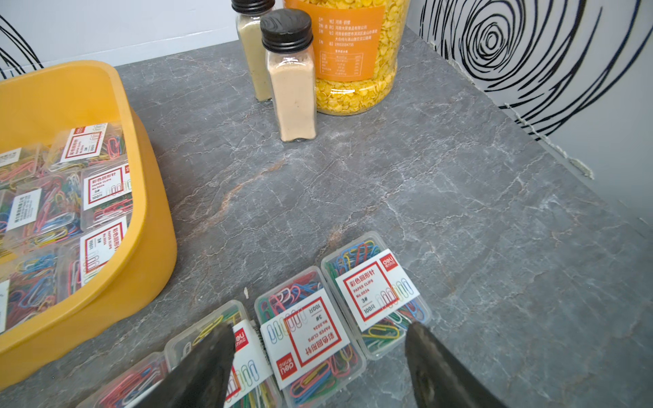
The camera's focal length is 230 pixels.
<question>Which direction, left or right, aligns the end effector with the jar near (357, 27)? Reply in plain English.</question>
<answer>To center on the jar near (357, 27), the arm must translate right.</answer>
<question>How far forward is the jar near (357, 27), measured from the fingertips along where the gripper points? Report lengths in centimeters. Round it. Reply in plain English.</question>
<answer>For the fingertips to be even with the jar near (357, 27), the arm must advance 18 cm.</answer>
